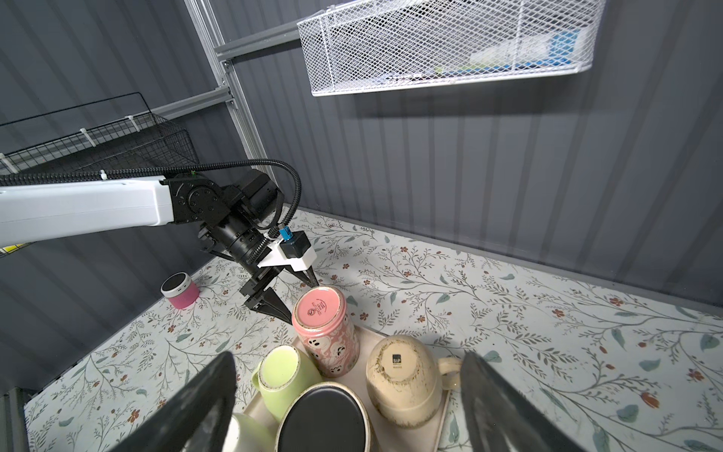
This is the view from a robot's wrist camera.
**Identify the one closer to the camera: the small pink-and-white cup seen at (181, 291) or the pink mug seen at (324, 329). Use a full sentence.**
Out of the small pink-and-white cup seen at (181, 291) and the pink mug seen at (324, 329), closest to the camera is the pink mug.

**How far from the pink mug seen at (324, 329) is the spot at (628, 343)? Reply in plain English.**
Straight-line distance, the spot at (628, 343) to the pink mug seen at (324, 329): 43.8 cm.

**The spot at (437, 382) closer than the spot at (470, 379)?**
no

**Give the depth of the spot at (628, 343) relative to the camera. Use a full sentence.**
The distance from the camera to the spot at (628, 343) is 36.4 cm.

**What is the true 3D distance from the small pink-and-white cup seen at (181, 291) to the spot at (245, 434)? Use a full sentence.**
Measured point to point, the small pink-and-white cup seen at (181, 291) and the spot at (245, 434) are 41.2 cm apart.

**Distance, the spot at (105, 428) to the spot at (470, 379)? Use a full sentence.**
Measured point to point, the spot at (105, 428) and the spot at (470, 379) are 62.2 cm apart.

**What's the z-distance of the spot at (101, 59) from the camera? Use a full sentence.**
The spot at (101, 59) lies at roughly 54.6 cm from the camera.

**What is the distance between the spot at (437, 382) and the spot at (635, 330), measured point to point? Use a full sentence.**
Taking depth into account, the spot at (437, 382) and the spot at (635, 330) are 32.1 cm apart.

